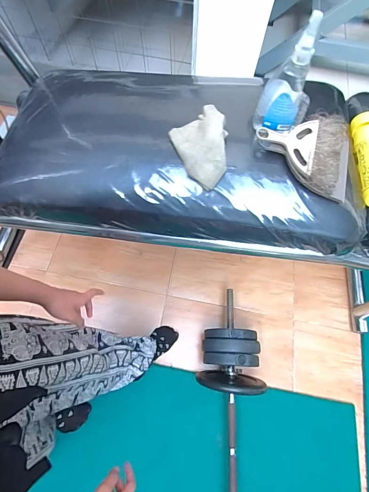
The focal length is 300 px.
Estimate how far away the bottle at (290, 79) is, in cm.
55.9
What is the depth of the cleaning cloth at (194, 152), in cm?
62.5
